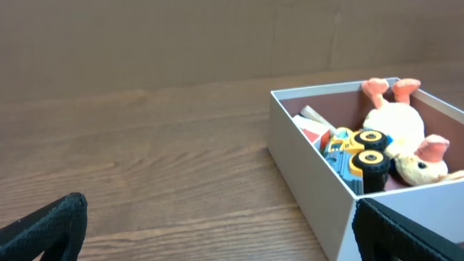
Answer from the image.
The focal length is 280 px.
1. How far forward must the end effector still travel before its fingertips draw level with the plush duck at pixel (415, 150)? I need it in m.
0.190
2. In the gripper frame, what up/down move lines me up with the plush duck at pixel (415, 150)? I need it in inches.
4.2 down
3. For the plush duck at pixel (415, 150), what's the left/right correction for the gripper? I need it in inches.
8.8 to the right
